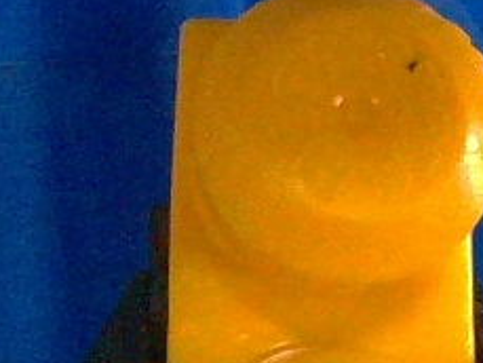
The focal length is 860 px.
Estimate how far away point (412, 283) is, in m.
0.078
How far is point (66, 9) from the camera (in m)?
0.499
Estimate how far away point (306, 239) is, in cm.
6.8
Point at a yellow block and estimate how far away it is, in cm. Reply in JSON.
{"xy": [340, 157], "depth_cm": 6.8}
